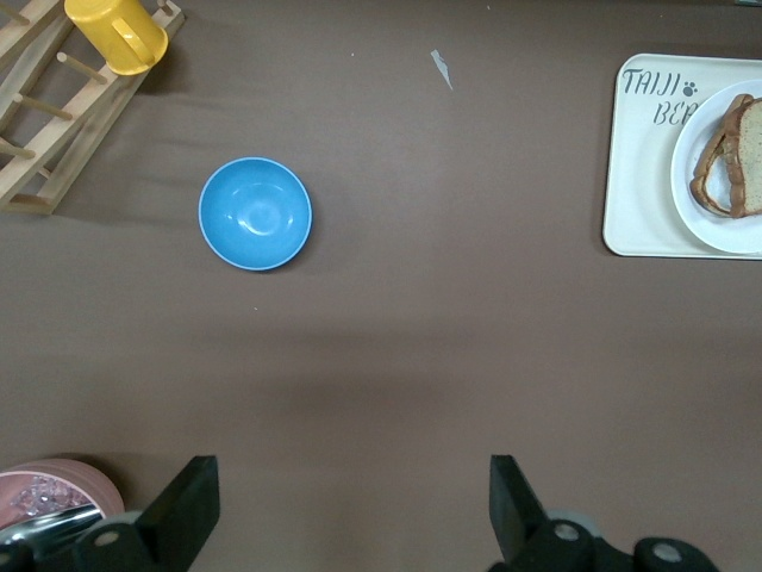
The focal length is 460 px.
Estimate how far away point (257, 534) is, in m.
0.664
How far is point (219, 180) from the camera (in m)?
0.549
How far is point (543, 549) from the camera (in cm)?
9.8
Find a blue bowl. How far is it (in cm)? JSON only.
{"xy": [255, 209], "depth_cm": 59.1}
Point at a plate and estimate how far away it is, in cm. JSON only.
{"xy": [731, 235], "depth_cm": 64.6}
